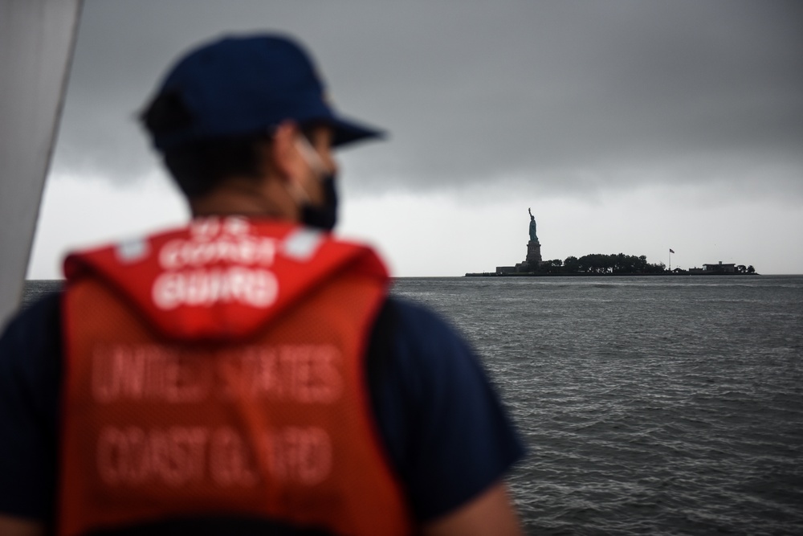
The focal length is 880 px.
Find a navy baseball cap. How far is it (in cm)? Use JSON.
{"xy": [250, 92], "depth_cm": 91.3}
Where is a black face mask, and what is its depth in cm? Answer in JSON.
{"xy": [324, 210], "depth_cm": 99.8}
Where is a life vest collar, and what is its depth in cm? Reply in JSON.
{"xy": [221, 274], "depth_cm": 84.9}
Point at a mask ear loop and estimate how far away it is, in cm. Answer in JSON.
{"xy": [313, 165], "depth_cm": 96.4}
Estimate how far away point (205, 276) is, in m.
0.850
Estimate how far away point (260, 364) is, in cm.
85.5
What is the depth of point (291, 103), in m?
0.923
